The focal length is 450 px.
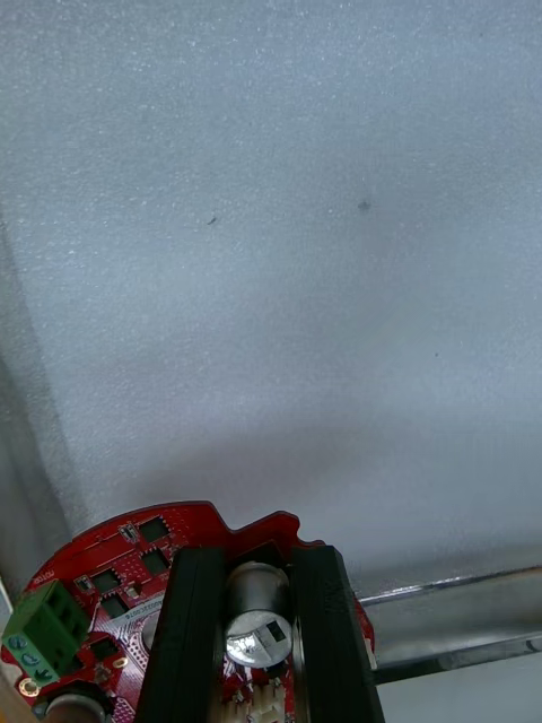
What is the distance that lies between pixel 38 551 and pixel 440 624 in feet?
0.502

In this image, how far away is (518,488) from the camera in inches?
6.91

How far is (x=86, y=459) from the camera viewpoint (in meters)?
0.144

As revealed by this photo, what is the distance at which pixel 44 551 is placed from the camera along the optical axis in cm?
14.6

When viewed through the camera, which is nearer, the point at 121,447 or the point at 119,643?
the point at 119,643

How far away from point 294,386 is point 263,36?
97 mm

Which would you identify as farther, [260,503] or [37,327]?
[260,503]

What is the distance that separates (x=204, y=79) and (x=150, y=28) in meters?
0.016

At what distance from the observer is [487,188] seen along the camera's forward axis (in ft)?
0.425

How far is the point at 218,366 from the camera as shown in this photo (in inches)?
5.44

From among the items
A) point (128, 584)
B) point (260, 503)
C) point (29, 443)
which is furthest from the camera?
point (260, 503)

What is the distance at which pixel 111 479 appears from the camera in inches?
5.81

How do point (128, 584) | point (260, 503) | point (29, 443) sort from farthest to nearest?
1. point (260, 503)
2. point (29, 443)
3. point (128, 584)

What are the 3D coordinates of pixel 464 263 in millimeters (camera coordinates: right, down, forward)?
(63, -27, 137)

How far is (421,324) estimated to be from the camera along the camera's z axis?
0.468 ft

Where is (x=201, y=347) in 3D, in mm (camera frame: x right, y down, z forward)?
(-18, -1, 135)

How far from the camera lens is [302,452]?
154mm

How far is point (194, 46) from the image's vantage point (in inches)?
4.20

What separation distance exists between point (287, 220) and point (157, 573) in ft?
0.328

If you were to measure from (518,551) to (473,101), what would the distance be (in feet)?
0.584

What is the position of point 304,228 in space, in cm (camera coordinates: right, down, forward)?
(1.3, -3.5, 12.7)

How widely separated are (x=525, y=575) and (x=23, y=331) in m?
0.216
